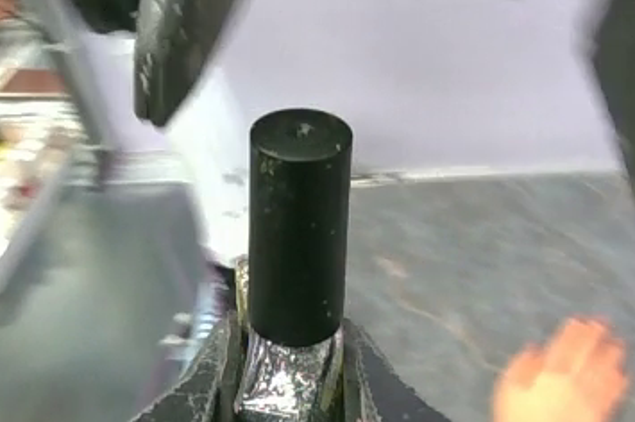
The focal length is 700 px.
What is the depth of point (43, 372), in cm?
68.2
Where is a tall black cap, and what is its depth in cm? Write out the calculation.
Location: (301, 145)
Edge pixels: (251, 227), (346, 228)
Apparent size = sqrt((346 - 251)^2 + (228 - 227)^2) = 95 px
Real size ≈ 1.4 cm
Distance = focal length * real size / apparent size = 700 * 1.4 / 95 = 10.3 cm
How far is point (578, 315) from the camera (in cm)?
66.4
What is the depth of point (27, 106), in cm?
100.2
